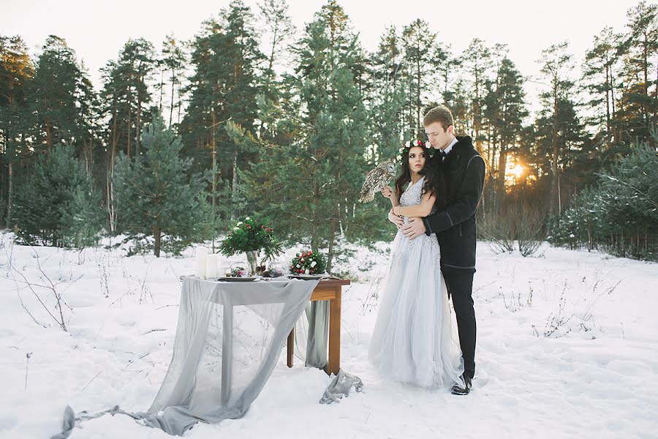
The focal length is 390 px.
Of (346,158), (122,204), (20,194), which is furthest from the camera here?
(20,194)

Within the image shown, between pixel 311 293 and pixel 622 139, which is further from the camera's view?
pixel 622 139

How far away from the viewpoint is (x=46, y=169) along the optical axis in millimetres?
11586

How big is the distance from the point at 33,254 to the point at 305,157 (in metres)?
6.22

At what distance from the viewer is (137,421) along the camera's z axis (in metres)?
2.20

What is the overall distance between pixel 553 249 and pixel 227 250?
17.5 m

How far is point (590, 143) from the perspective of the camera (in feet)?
74.5

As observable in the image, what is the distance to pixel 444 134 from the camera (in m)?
3.09

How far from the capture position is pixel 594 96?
2155 centimetres

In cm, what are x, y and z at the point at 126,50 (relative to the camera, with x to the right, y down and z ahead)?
(-1101, -922, 2125)

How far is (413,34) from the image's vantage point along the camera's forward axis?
20047 millimetres

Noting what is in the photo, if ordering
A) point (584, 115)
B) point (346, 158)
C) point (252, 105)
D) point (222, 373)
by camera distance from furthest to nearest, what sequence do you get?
point (584, 115), point (252, 105), point (346, 158), point (222, 373)

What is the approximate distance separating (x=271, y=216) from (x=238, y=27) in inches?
610

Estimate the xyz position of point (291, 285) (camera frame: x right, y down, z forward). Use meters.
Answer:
(-0.26, 0.46, 2.73)

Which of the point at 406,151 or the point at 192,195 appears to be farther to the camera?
the point at 192,195

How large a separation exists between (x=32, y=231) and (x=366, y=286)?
1056 centimetres

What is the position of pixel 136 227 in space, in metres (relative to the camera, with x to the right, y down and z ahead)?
(-4.77, 0.21, 9.67)

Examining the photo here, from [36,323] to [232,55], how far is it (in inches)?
682

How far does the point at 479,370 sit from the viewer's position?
10.8 feet

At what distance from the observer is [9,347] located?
10.2ft

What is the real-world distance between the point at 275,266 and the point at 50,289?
3.71 metres

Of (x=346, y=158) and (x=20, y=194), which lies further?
(x=20, y=194)

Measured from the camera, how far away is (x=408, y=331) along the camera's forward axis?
9.59ft
